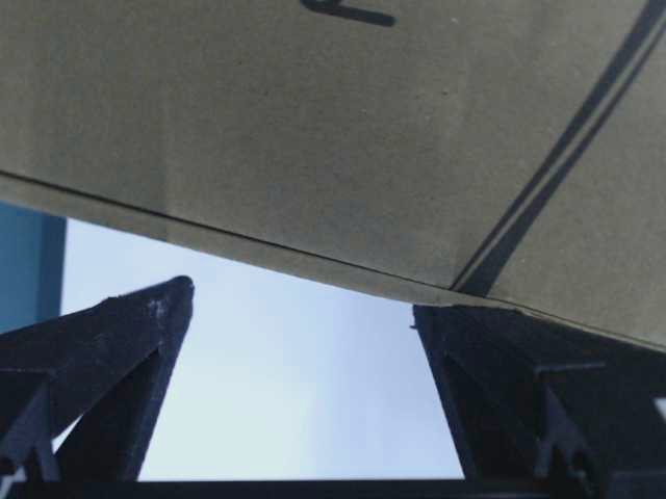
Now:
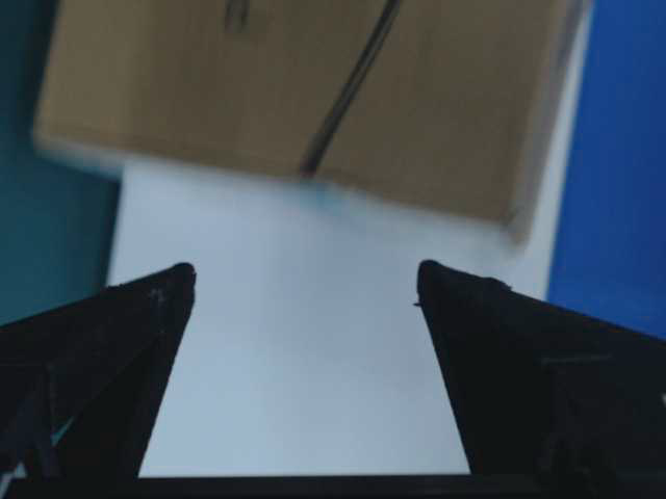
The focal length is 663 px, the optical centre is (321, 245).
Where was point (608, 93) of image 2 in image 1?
out of view
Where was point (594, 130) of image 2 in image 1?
out of view
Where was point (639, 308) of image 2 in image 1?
out of view
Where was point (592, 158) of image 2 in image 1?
out of view
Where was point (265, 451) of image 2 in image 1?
out of view
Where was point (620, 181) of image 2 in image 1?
out of view
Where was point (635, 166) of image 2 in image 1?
out of view
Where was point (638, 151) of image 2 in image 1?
out of view
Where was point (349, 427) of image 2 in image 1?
out of view
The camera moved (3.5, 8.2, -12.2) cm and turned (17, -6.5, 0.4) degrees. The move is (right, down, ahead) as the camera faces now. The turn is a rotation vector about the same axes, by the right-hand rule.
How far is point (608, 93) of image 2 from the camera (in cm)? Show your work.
Match in image 1: out of view, so can't triangulate
Depth ≈ 31.8 cm
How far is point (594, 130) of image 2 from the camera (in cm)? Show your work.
Match in image 1: out of view, so can't triangulate
Depth ≈ 32.0 cm
